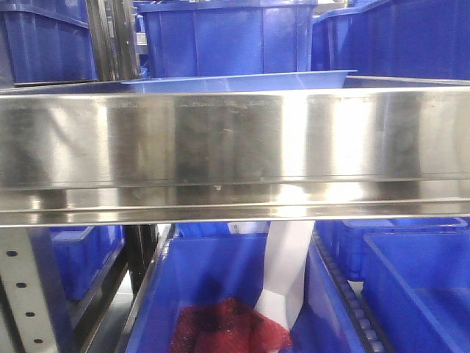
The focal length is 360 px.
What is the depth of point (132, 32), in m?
0.96
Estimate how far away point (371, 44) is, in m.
0.78
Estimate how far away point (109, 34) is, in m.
0.97
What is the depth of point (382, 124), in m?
0.27
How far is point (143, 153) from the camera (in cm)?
26.6
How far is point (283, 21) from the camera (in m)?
0.73
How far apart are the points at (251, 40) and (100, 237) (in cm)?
68.0
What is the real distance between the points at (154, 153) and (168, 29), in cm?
53.9
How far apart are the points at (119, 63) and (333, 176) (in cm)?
90.2
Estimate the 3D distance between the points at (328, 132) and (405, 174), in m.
0.07
